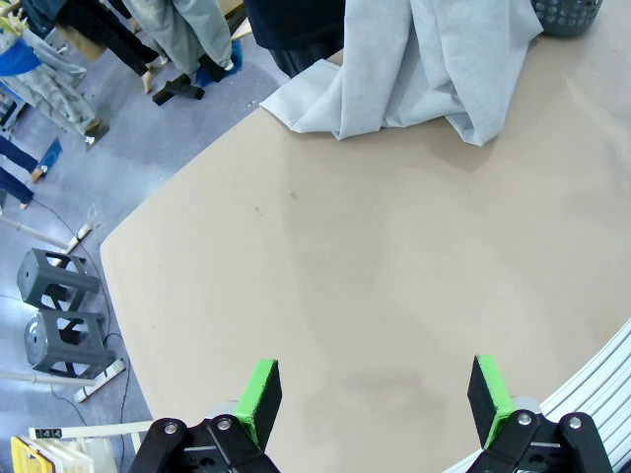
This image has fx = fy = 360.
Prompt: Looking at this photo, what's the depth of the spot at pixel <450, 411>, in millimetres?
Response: 347 mm

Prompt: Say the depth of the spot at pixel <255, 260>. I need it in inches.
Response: 18.8 in

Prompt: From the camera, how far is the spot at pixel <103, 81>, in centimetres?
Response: 234.3 cm

